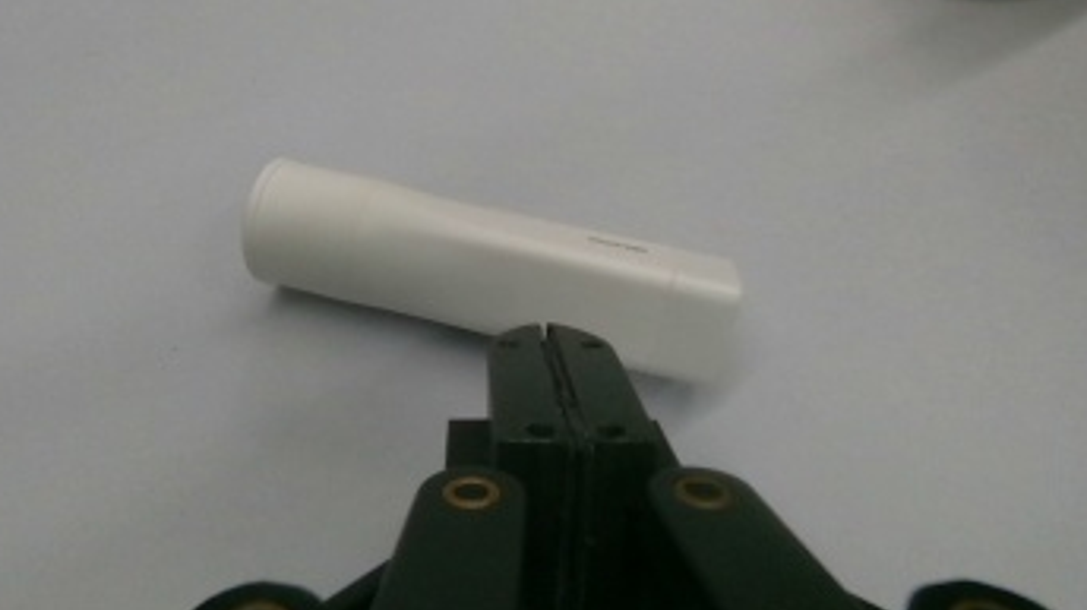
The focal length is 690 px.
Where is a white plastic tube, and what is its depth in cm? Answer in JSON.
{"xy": [355, 241], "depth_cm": 12.8}
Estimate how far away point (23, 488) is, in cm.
12.3
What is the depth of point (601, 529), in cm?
7.6
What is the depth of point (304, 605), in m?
0.060
